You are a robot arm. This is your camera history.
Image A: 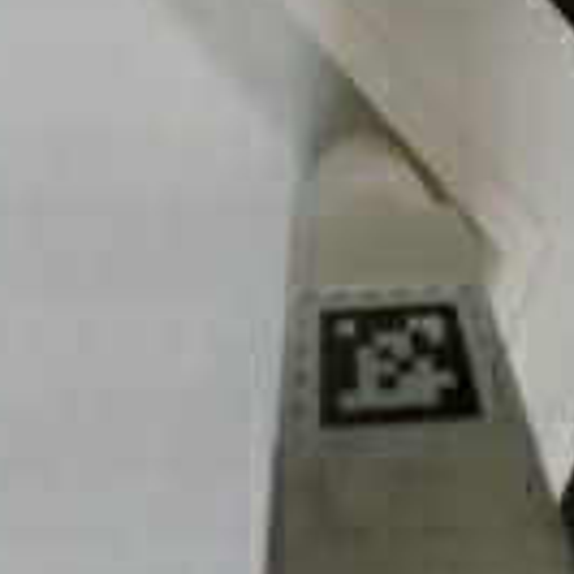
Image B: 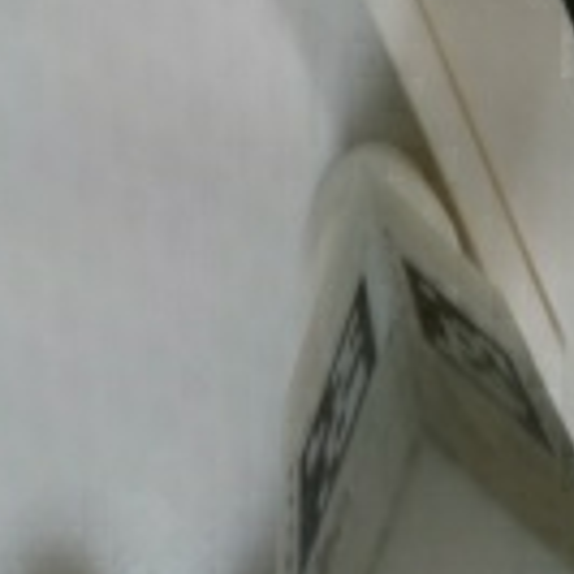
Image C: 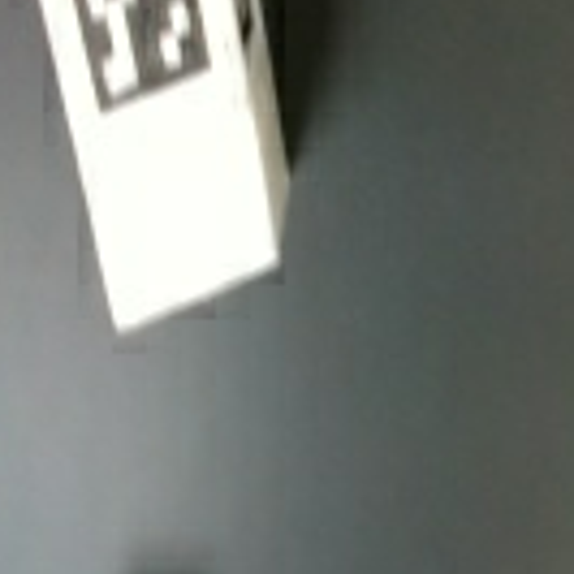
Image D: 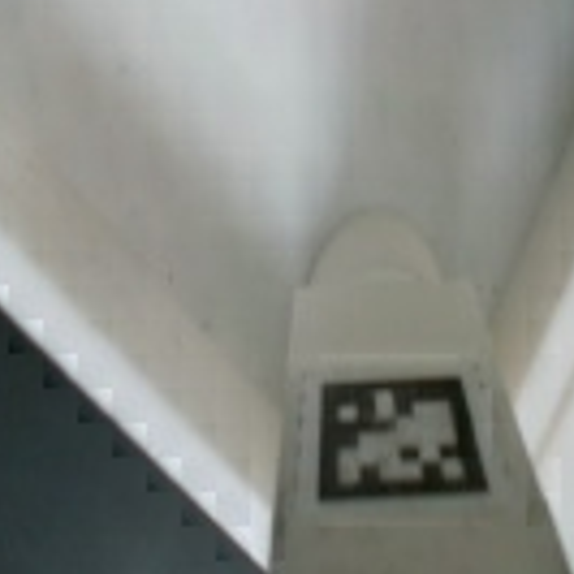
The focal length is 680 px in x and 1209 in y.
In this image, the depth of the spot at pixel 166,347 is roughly 6 in.
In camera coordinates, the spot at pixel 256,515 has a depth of 5 in.
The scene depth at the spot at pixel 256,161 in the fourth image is 6 in.
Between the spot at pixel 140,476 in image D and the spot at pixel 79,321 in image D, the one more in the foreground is the spot at pixel 79,321 in image D.
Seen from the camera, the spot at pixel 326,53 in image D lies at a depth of 6 in.
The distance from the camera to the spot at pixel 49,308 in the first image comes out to 7 in.
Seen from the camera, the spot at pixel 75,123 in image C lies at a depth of 5 in.
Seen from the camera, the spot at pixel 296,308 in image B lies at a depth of 6 in.
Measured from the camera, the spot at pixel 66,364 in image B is 7 in away.
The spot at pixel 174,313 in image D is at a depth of 6 in.
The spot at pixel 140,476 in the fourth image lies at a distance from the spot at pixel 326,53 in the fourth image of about 3 in.
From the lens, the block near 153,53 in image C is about 5 in away.
